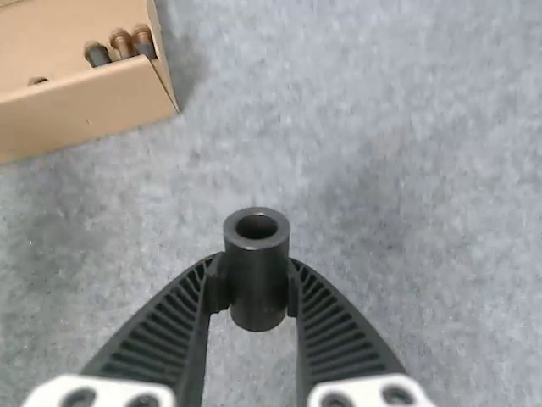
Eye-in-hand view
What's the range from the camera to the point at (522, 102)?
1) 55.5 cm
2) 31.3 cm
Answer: 2
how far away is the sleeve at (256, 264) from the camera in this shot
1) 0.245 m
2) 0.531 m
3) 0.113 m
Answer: 3
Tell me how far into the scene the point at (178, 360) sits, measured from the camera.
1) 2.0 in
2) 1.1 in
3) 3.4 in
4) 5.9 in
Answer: 3
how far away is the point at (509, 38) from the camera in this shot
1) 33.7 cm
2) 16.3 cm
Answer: 1
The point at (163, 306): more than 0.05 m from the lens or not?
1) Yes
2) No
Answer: 1
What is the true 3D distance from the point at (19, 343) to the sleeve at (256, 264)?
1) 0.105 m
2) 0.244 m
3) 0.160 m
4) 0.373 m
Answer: 2
